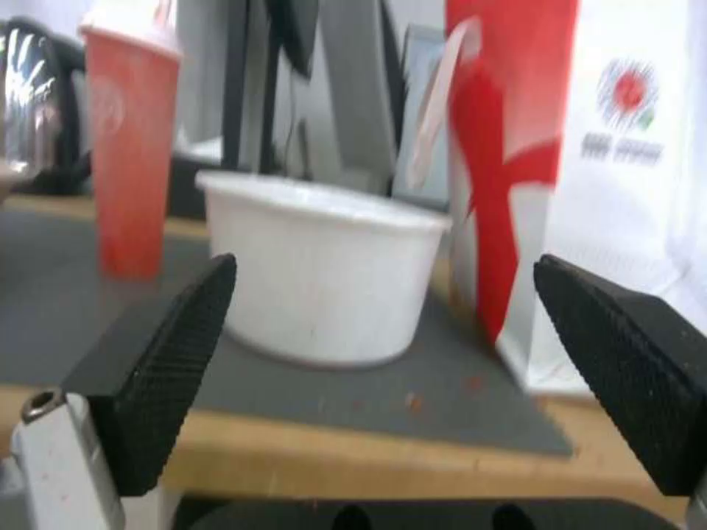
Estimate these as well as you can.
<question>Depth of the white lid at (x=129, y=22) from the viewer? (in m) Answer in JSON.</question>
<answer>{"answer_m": 0.325}</answer>
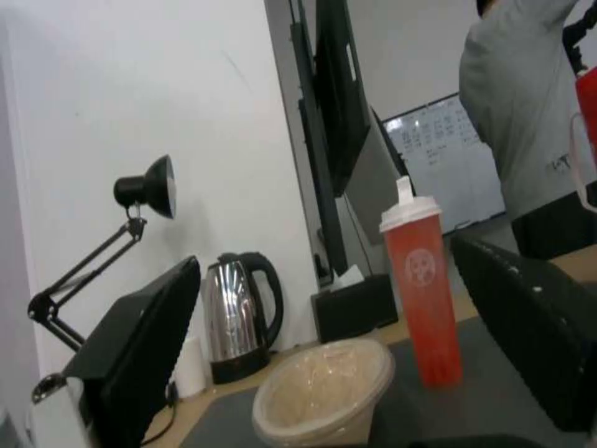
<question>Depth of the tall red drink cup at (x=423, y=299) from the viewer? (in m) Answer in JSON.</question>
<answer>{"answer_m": 0.404}</answer>
